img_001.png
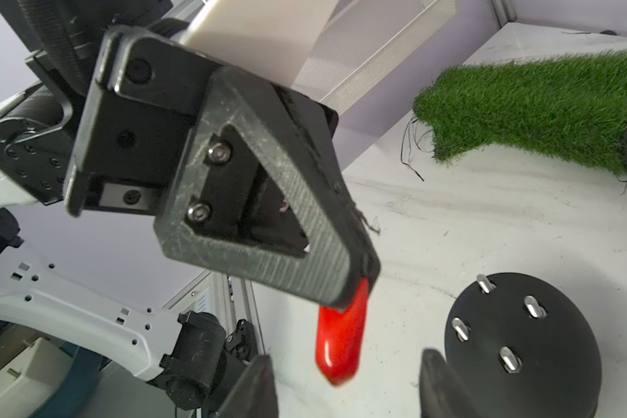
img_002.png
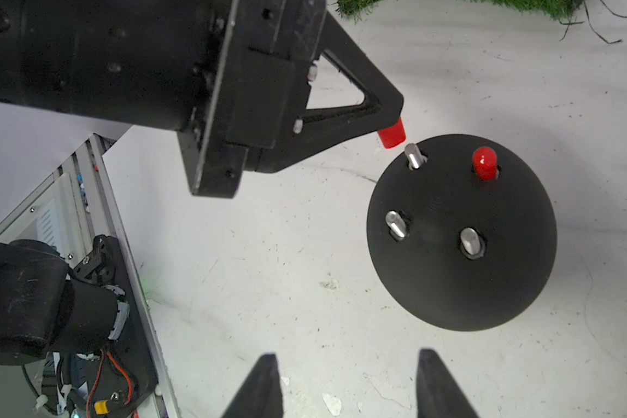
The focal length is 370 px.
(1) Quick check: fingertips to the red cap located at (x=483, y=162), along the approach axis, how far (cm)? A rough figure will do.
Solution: 11
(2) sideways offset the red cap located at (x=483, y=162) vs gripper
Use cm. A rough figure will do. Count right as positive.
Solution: 7
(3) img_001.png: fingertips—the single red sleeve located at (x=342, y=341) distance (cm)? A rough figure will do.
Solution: 1
